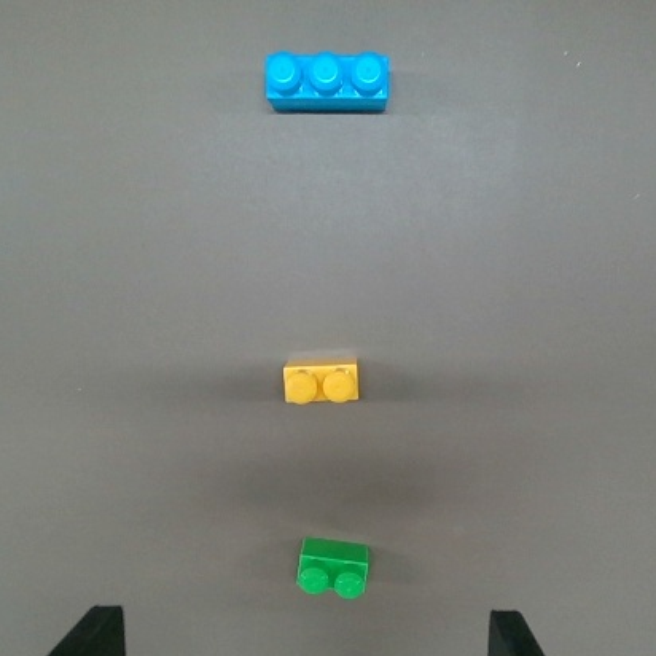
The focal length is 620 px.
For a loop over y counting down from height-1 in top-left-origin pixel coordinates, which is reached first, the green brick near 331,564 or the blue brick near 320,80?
The green brick
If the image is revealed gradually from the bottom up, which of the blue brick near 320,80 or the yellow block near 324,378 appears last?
The blue brick
